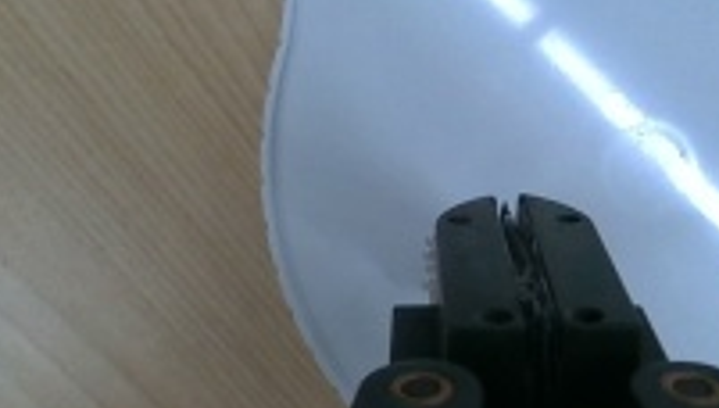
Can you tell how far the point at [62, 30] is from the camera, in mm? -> Its depth is about 194 millimeters.
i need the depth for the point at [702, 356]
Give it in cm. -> I'd estimate 16.5 centimeters.
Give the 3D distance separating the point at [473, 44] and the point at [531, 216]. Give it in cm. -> Close to 6.8 centimeters.
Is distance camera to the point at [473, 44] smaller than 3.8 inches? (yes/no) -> No.
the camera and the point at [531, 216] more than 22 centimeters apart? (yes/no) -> No.
